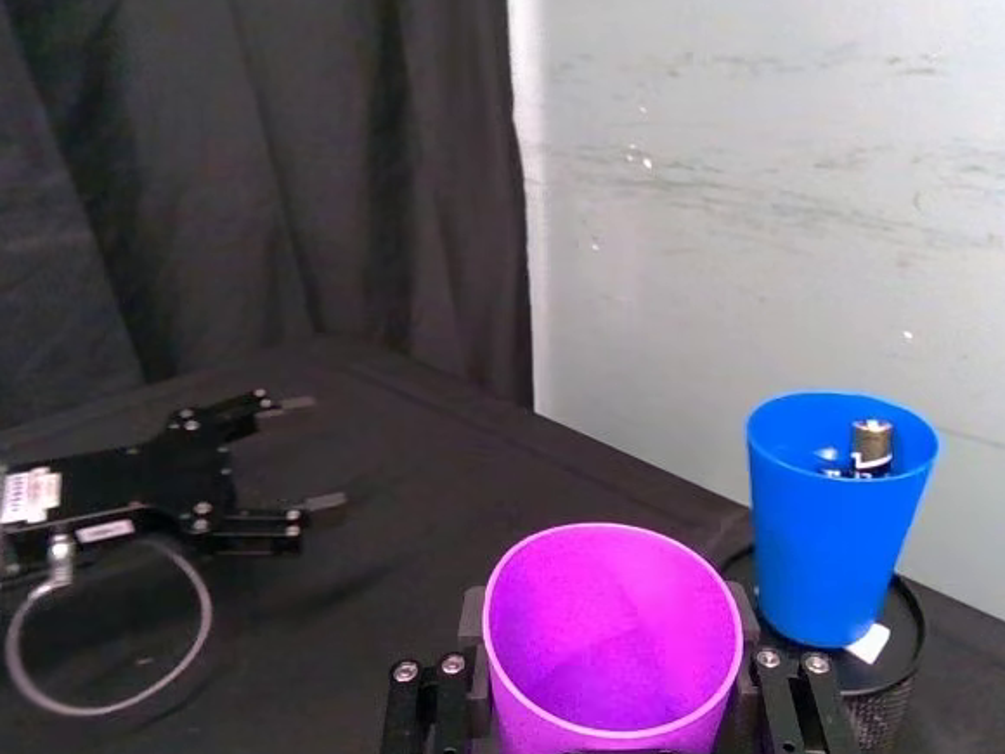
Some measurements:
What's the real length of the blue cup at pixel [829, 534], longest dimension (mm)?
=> around 94 millimetres
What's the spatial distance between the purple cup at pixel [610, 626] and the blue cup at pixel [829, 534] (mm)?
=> around 94 millimetres
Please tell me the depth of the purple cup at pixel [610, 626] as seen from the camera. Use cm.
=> around 16.9 centimetres
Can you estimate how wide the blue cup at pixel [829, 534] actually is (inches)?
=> around 2.0 inches
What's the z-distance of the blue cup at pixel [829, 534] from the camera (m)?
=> around 0.223 metres
